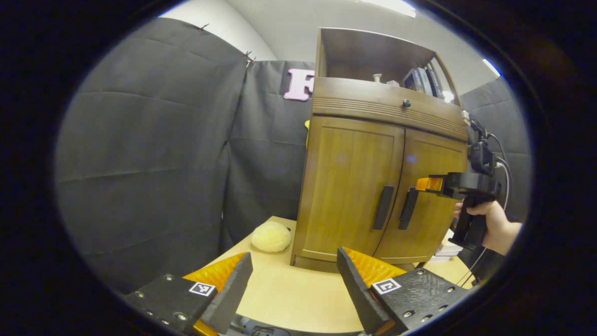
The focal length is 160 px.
Euclidean the drawer knob @ column 406, row 103–the surface at column 224, row 121: 98 centimetres
the surface at column 224, row 121 range from camera: 92 centimetres
sensor-to-wooden shoe cabinet @ column 353, row 190 distance: 47 centimetres
more remote of the yellow fluffy ball @ column 271, row 236 and the surface at column 289, row 160: the surface at column 289, row 160
the drawer knob @ column 406, row 103 z-depth: 38 centimetres
proximity winner the surface at column 358, row 139 vs the surface at column 301, row 132: the surface at column 358, row 139
depth to the surface at column 417, row 189: 39 centimetres
camera range to the surface at column 299, row 221: 52 centimetres
